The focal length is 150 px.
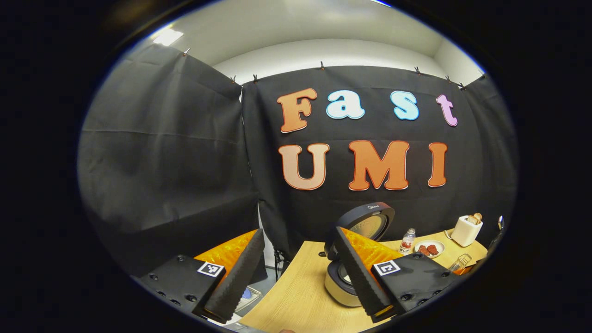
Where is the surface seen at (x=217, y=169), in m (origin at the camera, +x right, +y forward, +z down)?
(-0.414, 0.704, 0.007)

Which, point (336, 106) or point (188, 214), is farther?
point (336, 106)

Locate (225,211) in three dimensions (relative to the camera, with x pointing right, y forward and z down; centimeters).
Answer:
(-37.9, 69.9, 26.4)

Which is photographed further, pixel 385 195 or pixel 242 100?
pixel 242 100

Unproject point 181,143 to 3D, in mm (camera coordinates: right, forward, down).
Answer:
(-495, 488, -119)

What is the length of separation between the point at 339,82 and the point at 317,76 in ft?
0.543

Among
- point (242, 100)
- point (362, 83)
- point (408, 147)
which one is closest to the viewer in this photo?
point (408, 147)

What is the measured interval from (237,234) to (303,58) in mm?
1518

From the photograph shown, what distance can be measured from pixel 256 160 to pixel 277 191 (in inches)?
11.46

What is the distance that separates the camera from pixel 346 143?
31.02 inches

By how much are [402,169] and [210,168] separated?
3.392 feet

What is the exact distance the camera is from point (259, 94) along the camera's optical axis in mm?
967

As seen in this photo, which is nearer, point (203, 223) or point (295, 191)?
point (203, 223)

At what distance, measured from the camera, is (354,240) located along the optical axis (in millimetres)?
115

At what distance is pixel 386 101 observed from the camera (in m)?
0.696

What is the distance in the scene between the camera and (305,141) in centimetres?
87.1

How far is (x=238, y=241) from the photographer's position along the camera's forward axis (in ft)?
0.378

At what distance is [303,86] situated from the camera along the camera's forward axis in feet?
2.829

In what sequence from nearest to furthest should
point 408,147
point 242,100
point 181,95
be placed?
point 181,95, point 408,147, point 242,100

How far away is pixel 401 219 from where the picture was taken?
69.0cm

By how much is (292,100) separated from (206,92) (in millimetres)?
548

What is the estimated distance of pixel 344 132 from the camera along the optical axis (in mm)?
792

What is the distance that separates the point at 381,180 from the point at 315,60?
1079 mm
